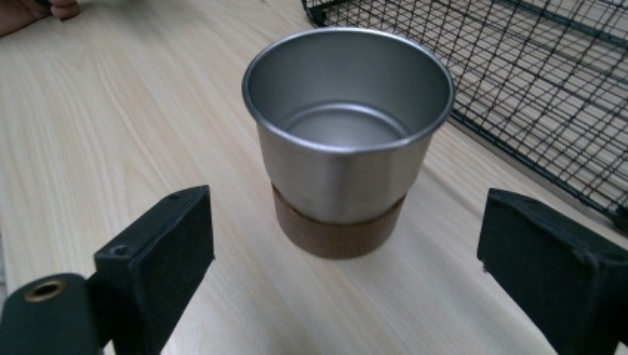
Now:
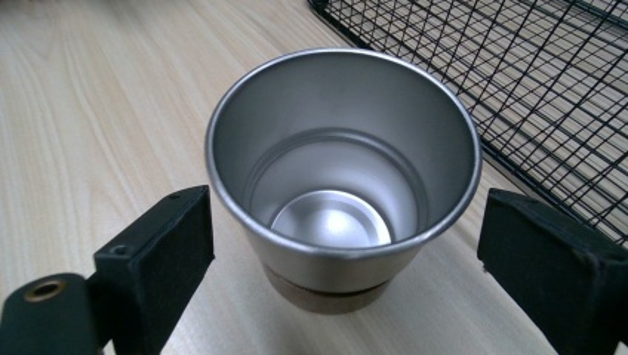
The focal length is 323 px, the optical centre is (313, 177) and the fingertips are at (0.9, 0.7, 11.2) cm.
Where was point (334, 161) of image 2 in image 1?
[338, 128]
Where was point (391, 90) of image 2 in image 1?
[383, 61]
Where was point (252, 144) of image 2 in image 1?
[271, 107]
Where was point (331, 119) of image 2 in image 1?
[334, 92]
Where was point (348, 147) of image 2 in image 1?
[349, 116]
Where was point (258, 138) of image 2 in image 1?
[277, 105]
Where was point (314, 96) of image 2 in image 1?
[321, 71]
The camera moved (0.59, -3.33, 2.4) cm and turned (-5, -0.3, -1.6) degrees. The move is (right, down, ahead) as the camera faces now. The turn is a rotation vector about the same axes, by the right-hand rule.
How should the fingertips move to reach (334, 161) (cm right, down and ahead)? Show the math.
In image 1: (338, 128)
Lens distortion: small
Without the rotation = (338, 128) rotated by (5, 0.3, 1.6) degrees = (342, 99)
Disparity in y = 99 − 161 = -62 px
Pixels from centre = 99 − 177 = -78 px
Depth = (focal length × move down − pixels from centre × move ahead) / disparity = (323 × (-3.33) − (-78) × 2.4) / (-62) = (-1075.59 − (-187.2)) / (-62) = -888.39 / (-62) = 14.3 cm
Right of the camera = (x − centre x) × depth / focal length = (334 − 313) × 14.3 / 323 = 0.9 cm
Down from the camera = (y − centre y) × depth / focal length = (161 − 177) × 14.3 / 323 = -0.7 cm
From the fingertips = (right, down, depth) − fingertips = (0.9, -0.7, 14.3) − (0.9, 0.7, 11.2) = (0.0, -1.4, 3.1) cm
Would the fingertips close on that exact spot? no
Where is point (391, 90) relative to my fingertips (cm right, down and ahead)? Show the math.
In image 1: (383, 61)
Lens distortion: small
Without the rotation = (383, 61) rotated by (5, 0.3, 1.6) degrees = (391, 30)
Disparity in y = 30 − 90 = -60 px
Pixels from centre = 30 − 177 = -147 px
Depth = (focal length × move down − pixels from centre × move ahead) / disparity = (323 × (-3.33) − (-147) × 2.4) / (-60) = (-1075.59 − (-352.8)) / (-60) = -722.79 / (-60) = 12.0 cm
Right of the camera = (x − centre x) × depth / focal length = (391 − 313) × 12.0 / 323 = 2.9 cm
Down from the camera = (y − centre y) × depth / focal length = (90 − 177) × 12.0 / 323 = -3.2 cm
From the fingertips = (right, down, depth) − fingertips = (2.9, -3.2, 12.0) − (0.9, 0.7, 11.2) = (2.0, -3.9, 0.8) cm
Would the fingertips close on that exact spot? no
